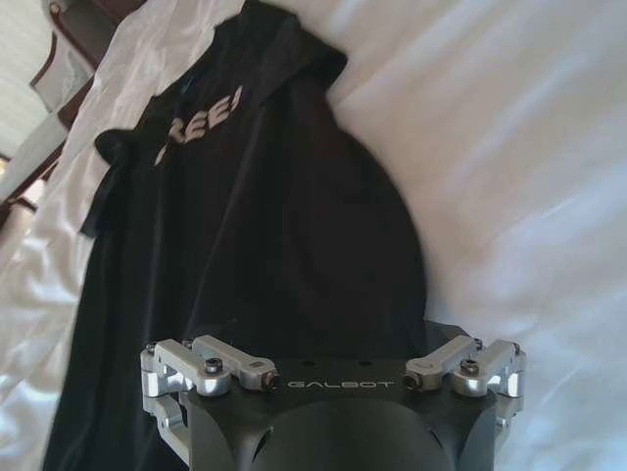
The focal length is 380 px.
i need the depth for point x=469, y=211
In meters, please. Estimated at 0.234 meters.
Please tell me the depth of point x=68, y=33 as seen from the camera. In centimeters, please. Roughly 246.2 centimeters.
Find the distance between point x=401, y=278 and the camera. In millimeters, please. 237 millimeters from the camera.
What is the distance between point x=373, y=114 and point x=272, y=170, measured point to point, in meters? ~0.101 meters
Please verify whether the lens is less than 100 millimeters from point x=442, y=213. Nope
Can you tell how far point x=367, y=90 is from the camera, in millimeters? The camera is 337 millimeters from point x=367, y=90.
